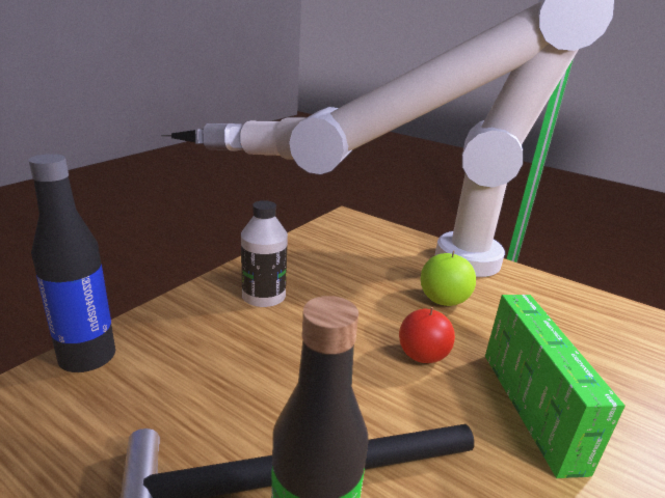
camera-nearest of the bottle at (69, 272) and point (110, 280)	bottle at (69, 272)
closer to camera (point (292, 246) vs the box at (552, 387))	box at (552, 387)
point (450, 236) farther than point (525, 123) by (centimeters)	15
